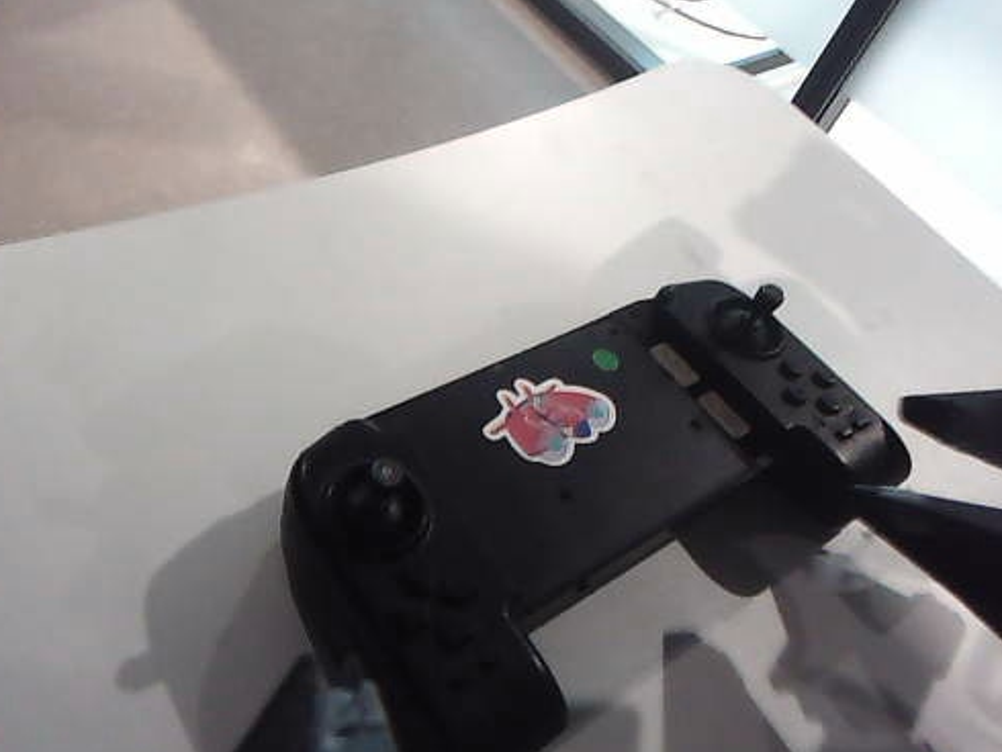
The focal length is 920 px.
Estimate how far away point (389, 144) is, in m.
1.561
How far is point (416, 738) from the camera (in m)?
0.236
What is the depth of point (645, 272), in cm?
41.9
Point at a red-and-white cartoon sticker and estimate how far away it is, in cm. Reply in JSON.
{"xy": [553, 415], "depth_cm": 31.7}
